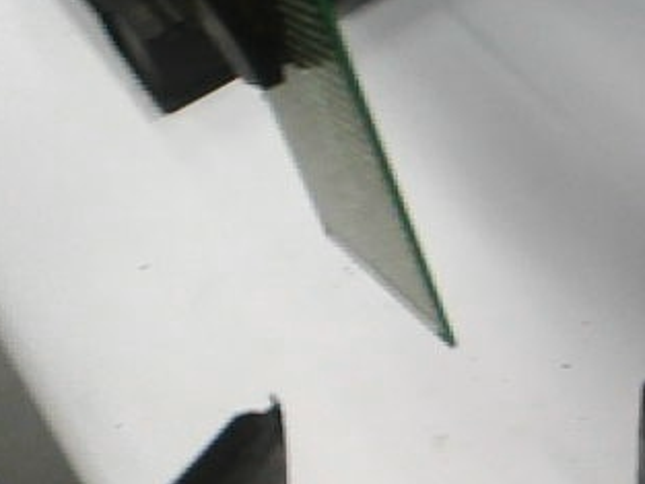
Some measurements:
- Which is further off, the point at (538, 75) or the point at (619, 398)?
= point at (538, 75)
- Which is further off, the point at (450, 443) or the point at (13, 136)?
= point at (13, 136)
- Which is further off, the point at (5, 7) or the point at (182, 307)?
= point at (5, 7)
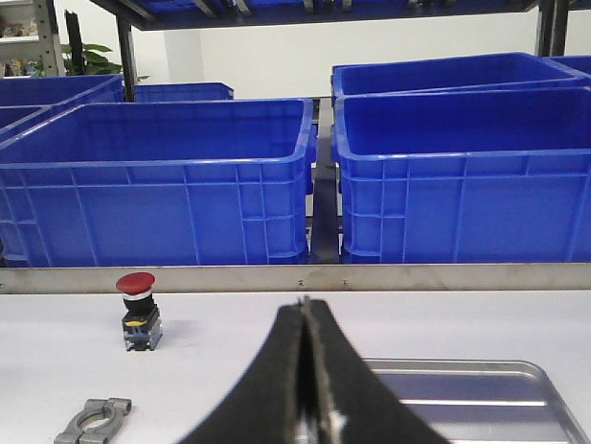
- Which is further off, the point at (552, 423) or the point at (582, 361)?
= point at (582, 361)
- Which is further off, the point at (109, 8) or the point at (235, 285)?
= point at (109, 8)
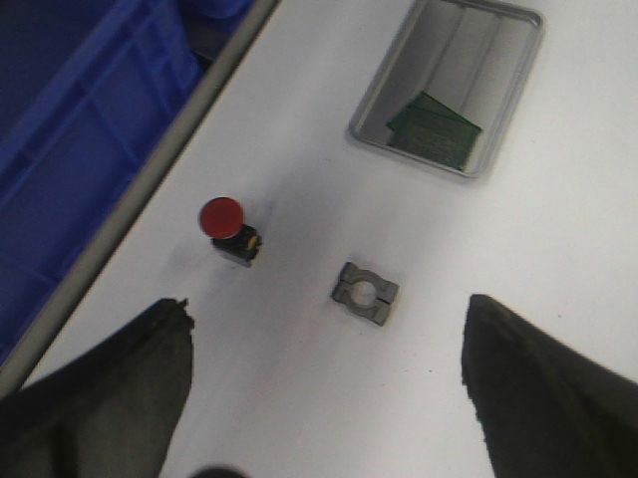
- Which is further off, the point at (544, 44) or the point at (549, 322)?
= point at (544, 44)
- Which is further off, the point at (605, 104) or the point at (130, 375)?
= point at (605, 104)
